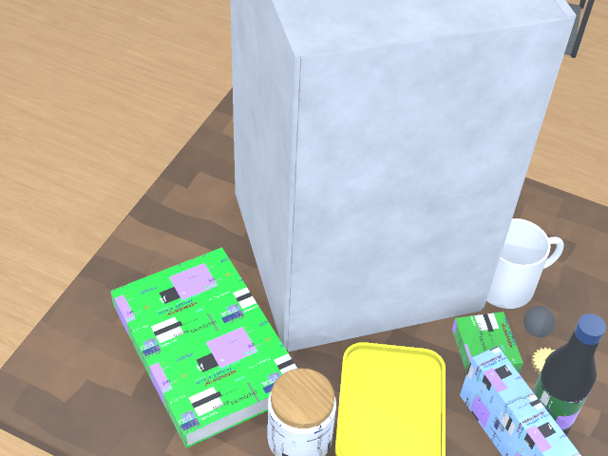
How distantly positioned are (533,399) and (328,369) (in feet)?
0.899

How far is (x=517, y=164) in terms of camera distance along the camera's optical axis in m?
1.103

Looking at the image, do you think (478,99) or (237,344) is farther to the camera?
(237,344)

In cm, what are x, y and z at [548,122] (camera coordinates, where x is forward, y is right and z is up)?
(287.7, 74.2, 32.1)

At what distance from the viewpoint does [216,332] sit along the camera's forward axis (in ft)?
4.108

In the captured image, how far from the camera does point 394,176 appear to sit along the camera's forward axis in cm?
105.8

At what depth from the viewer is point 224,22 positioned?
3129 millimetres

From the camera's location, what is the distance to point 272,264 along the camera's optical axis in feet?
4.067

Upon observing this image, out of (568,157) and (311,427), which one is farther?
(568,157)

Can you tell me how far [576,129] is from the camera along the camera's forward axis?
9.385 feet

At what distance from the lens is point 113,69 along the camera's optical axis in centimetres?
295.5

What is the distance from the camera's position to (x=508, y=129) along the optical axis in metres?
1.051

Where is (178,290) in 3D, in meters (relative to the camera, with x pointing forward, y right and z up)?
(1.294, -0.172, -0.085)

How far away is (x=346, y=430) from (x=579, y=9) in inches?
96.02

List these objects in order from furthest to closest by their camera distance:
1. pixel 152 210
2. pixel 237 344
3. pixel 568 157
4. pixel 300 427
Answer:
pixel 568 157 → pixel 152 210 → pixel 237 344 → pixel 300 427

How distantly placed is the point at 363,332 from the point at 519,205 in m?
0.353

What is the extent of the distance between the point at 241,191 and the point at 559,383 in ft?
1.759
